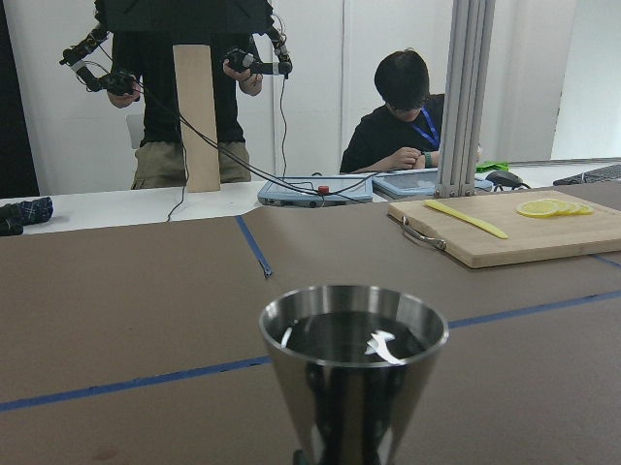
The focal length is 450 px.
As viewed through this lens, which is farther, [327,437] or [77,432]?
[77,432]

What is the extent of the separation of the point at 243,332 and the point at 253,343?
0.02m

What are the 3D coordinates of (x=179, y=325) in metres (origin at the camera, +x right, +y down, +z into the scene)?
(-0.121, 0.084, 0.416)

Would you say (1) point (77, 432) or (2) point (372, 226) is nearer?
(1) point (77, 432)

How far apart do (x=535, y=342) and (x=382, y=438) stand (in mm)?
270

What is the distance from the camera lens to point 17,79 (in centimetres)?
206.5

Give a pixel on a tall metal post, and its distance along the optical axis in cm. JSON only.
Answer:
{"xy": [470, 96], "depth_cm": 75.9}

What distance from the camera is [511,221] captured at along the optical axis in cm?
64.3

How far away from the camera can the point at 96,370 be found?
35.3cm

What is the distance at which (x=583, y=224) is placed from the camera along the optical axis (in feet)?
2.06

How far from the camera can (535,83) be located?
2.50 meters

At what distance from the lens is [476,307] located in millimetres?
444

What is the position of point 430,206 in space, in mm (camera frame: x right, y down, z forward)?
(185, -44, 700)

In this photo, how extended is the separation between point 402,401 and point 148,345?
0.28m

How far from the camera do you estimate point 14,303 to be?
456 mm

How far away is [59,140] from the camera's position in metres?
2.21

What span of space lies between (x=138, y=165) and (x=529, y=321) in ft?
4.80

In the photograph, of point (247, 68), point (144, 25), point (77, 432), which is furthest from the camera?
point (247, 68)
